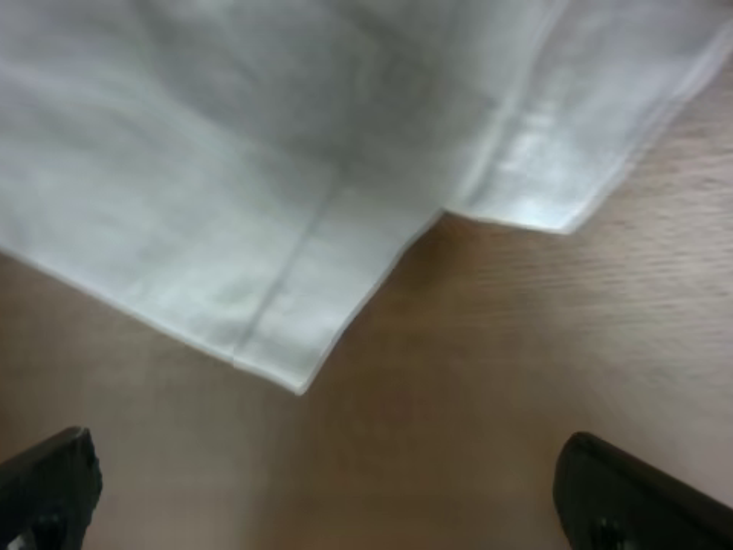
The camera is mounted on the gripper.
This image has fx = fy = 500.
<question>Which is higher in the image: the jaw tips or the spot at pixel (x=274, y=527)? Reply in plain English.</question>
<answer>The jaw tips are higher in the image.</answer>
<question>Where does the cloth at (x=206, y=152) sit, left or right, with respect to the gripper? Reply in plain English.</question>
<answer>Easy: left.</answer>
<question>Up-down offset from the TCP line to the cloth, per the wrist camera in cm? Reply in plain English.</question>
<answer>5.1 centimeters up relative to the gripper axis.</answer>
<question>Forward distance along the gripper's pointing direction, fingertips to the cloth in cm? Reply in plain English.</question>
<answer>3.4 centimeters or so.</answer>
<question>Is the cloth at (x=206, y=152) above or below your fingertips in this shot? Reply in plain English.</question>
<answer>In the shot, the cloth at (x=206, y=152) is above the fingertips.</answer>
